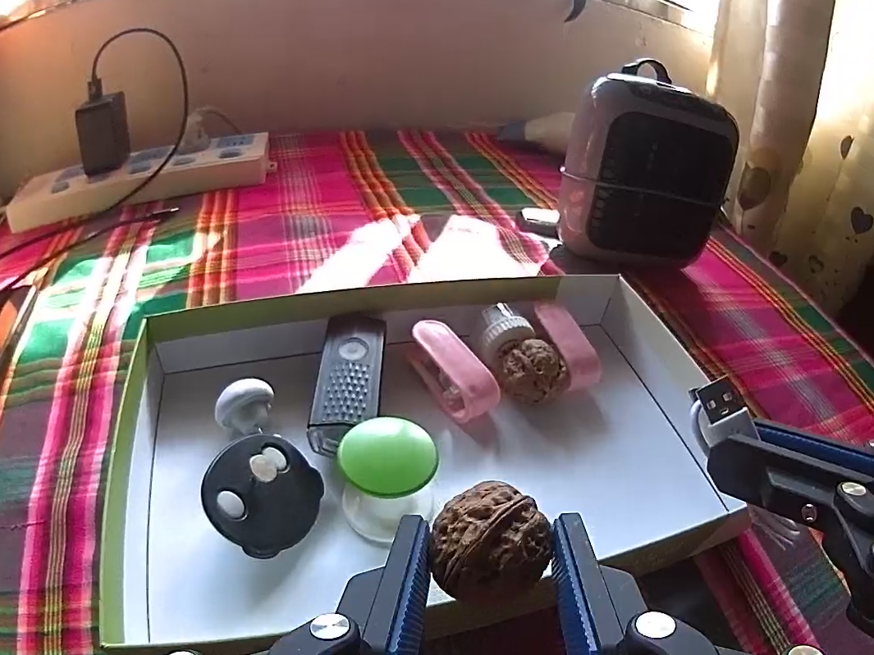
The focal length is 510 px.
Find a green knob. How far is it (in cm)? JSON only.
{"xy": [387, 456], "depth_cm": 16.0}
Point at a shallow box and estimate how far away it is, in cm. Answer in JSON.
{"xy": [610, 452], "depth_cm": 22.0}
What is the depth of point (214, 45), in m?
0.354
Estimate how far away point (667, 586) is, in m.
0.180
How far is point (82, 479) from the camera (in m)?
0.158
